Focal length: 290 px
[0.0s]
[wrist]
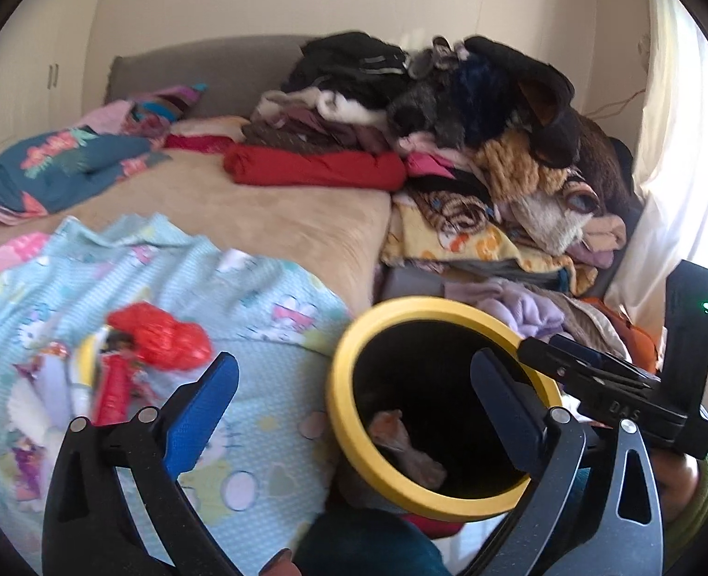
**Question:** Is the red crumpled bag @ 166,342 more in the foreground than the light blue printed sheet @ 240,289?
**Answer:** yes

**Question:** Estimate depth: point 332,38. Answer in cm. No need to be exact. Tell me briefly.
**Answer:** 78cm, roughly.

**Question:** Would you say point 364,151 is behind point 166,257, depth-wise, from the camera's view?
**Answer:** yes

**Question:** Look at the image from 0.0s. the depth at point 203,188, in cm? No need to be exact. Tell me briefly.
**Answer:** About 64cm from the camera.

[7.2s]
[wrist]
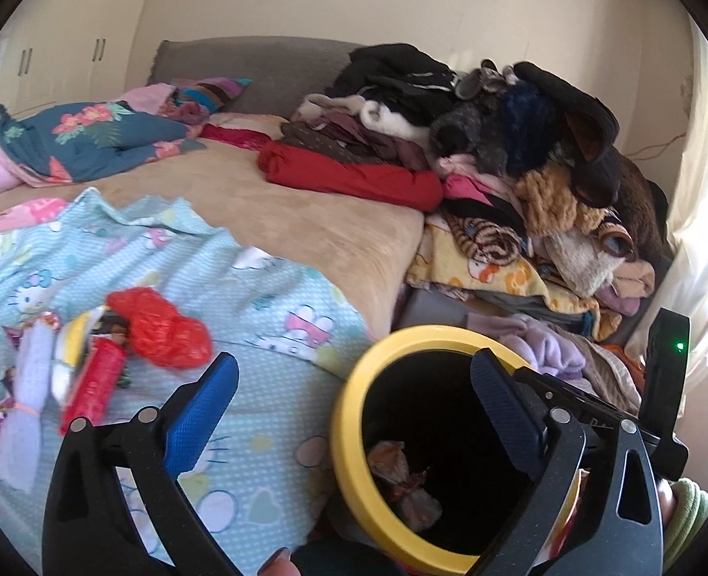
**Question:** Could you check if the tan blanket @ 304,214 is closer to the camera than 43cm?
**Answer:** no

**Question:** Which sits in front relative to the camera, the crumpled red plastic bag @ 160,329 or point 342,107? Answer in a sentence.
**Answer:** Pretty sure it's the crumpled red plastic bag @ 160,329.

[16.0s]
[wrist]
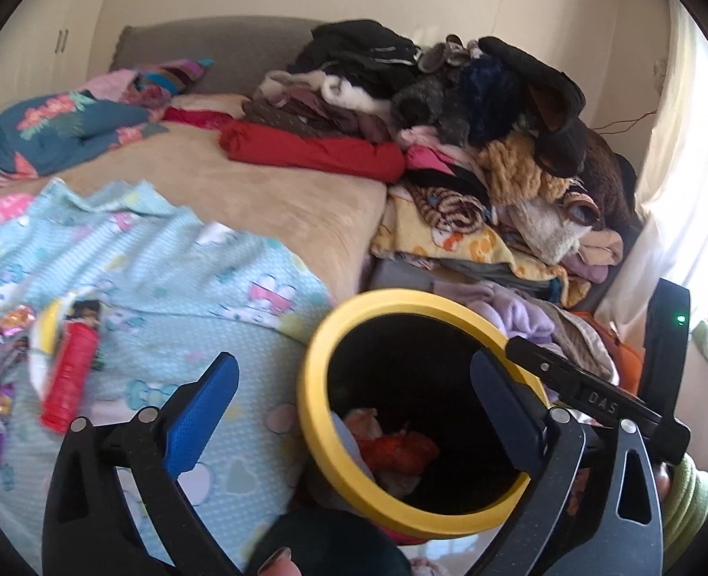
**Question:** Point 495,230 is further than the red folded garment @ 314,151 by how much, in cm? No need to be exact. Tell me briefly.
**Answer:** About 12cm further away.

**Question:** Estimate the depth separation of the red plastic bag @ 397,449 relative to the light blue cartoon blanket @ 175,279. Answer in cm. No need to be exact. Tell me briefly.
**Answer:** Around 8cm, I think.

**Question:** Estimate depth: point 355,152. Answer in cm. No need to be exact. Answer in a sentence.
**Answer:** It's about 72cm away.

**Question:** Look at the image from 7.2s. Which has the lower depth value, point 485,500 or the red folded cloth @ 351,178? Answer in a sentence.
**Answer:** Point 485,500 is nearer.

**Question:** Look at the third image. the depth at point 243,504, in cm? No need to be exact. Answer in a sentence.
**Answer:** It's 15cm away.

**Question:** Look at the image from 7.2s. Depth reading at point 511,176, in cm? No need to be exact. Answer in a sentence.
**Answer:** It's roughly 65cm from the lens.

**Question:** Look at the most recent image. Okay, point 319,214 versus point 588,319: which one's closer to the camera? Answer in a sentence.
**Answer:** The nearer one is point 319,214.

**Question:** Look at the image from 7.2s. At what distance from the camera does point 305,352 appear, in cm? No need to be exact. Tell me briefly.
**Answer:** 26cm from the camera.

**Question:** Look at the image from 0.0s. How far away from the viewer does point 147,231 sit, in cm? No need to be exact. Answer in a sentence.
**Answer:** The depth is 36cm.

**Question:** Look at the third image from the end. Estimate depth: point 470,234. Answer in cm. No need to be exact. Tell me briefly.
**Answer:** Depth: 79cm.

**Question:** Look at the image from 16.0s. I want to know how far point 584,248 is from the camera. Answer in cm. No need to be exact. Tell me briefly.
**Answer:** Looks like 66cm.

